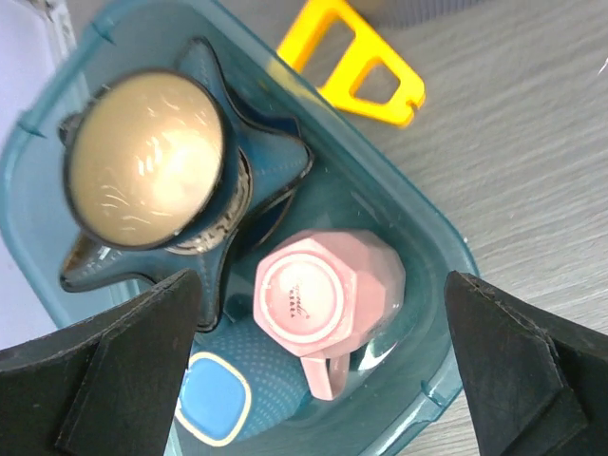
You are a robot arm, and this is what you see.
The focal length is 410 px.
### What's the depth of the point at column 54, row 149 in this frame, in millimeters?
344 mm

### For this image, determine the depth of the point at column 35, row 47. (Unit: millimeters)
490 mm

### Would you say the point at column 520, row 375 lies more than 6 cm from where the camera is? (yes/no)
yes

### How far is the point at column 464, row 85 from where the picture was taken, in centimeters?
30.0 cm

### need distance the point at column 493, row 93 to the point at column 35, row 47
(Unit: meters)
0.499 m

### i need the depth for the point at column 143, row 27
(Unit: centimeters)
30.8 cm

